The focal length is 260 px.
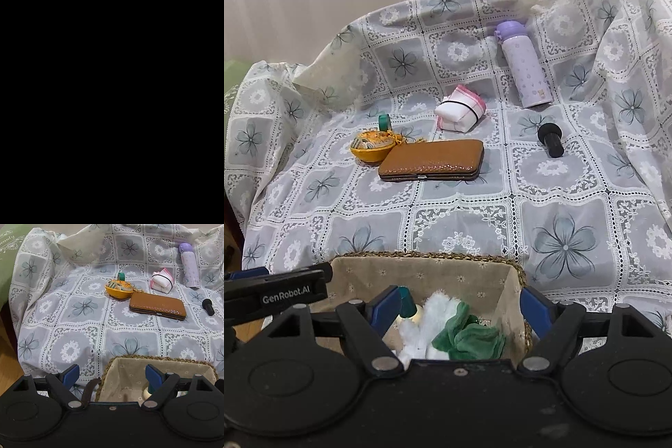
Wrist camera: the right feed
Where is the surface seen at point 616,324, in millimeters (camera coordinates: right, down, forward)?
(54, 33, 66)

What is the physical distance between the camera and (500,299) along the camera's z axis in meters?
0.277

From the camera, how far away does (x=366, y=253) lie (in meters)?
0.294

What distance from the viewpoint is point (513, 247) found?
268 millimetres

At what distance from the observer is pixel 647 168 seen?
0.275m

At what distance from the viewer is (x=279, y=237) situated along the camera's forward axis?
14.06 inches

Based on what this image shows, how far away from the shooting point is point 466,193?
31.5 centimetres

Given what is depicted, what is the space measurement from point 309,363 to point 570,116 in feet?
1.618

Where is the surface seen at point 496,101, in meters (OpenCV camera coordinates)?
(0.100, -0.262, 0.501)

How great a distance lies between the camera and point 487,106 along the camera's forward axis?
0.497m

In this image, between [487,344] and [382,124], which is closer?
[487,344]

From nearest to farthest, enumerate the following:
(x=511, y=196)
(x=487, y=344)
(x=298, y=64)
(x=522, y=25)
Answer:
(x=487, y=344) → (x=511, y=196) → (x=522, y=25) → (x=298, y=64)

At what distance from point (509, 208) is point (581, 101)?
0.327 m

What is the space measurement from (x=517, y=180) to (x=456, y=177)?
0.081 metres

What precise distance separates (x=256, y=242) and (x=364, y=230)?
0.789 ft

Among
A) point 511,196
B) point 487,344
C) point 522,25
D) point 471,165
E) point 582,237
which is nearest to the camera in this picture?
point 487,344

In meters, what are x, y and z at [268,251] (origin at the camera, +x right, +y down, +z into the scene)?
(-0.293, 0.042, 0.345)

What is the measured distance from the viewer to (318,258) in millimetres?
315

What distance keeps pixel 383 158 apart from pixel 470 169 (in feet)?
0.546

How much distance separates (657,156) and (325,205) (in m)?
0.501

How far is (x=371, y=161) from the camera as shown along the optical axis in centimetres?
41.0

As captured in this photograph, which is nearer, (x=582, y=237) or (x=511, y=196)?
(x=582, y=237)

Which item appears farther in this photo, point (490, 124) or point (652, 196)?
point (490, 124)
